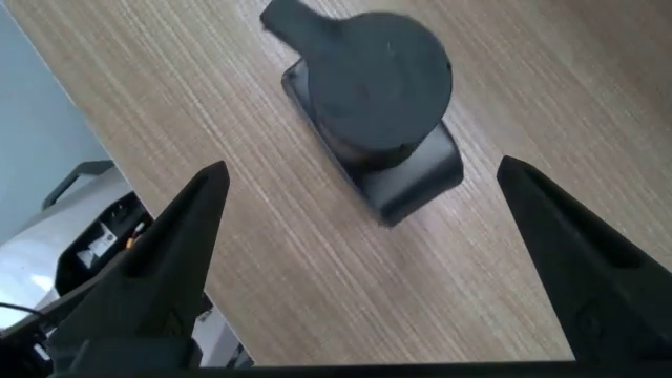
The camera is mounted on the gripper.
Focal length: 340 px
- Now determine: the spot at column 445, row 287 or the spot at column 537, row 219, which is farther from the camera? Reply in plain English.
- Of the spot at column 445, row 287 and the spot at column 537, row 219, the camera is farther from the spot at column 445, row 287.
- what's the real distance the spot at column 393, row 179 to the spot at column 537, row 219
(Unit: centimetres) Reply in plain English.
- The vector from the spot at column 393, row 179 to the spot at column 537, row 219 has a length of 4.2 centimetres.
- For this image, determine the depth of the spot at column 229, row 226. (Unit: centimetres) Reply in plain English.
- Looking through the camera, the spot at column 229, row 226 is about 21.1 centimetres away.
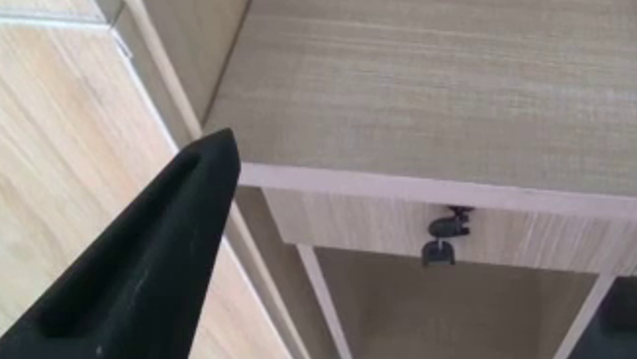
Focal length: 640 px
- Now determine: the spot at column 389, row 269 or the spot at column 379, row 122, which is farther from the camera? Reply in plain English.
- Of the spot at column 389, row 269 and the spot at column 379, row 122, the camera is farther from the spot at column 389, row 269.
- what's the real distance the spot at column 445, row 155 to the spot at column 342, row 187
(Unit: centimetres) Reply in plain English.
- The vector from the spot at column 445, row 155 to the spot at column 342, row 187 has a length of 7.1 centimetres.
- For this image, determine the depth of the spot at column 610, row 97. (Unit: centimetres) Reply in plain English.
- Looking through the camera, the spot at column 610, row 97 is about 42.4 centimetres away.
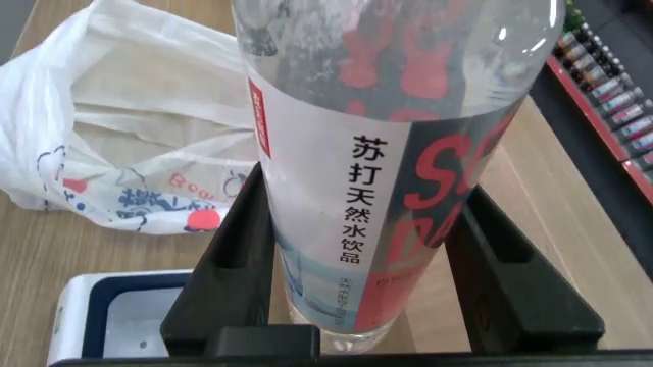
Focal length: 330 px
- Now determine: the spot at column 406, row 163 or the spot at column 160, row 110, which is farther from the camera? Reply in plain English.
- Of the spot at column 406, row 163 and the spot at column 160, row 110, the camera is farther from the spot at column 160, row 110.
- what's the real distance the spot at column 406, row 163 to the spot at column 84, row 29
(Unit: centimetres) Reply in plain English.
- The vector from the spot at column 406, row 163 to the spot at column 84, row 29 has a length of 34.3 centimetres.
- For this image, determine the depth of the spot at column 84, row 29. (Unit: centimetres) Reply in plain English.
- Looking through the camera, the spot at column 84, row 29 is about 28.6 centimetres away.
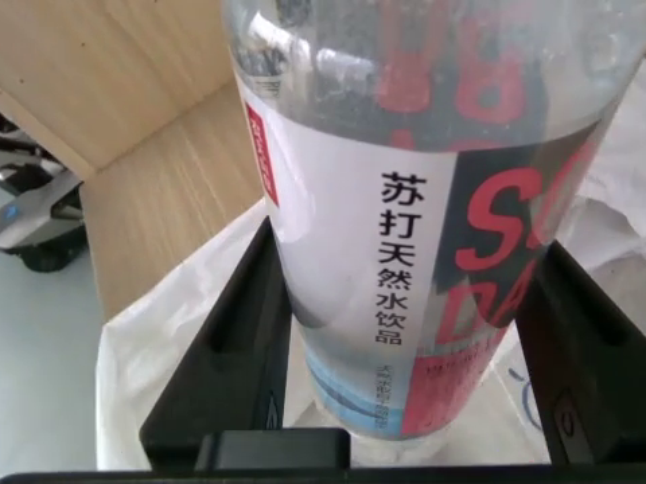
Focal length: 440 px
- Now determine: the spot at column 19, row 311 or the spot at column 630, row 367, which is farther from the camera? Reply in plain English.
- Of the spot at column 19, row 311 and the spot at column 630, row 367, the camera is farther from the spot at column 19, row 311.
- what's the real distance the spot at column 576, row 239 to the spot at column 19, row 311
(Unit: centimetres) Reply in plain English.
- The vector from the spot at column 576, row 239 to the spot at column 19, row 311 has a length of 176.6 centimetres.
- For this image, determine the depth of the spot at column 294, row 153. (Unit: centimetres) Reply in plain English.
- Looking through the camera, the spot at column 294, row 153 is about 6.3 centimetres away.
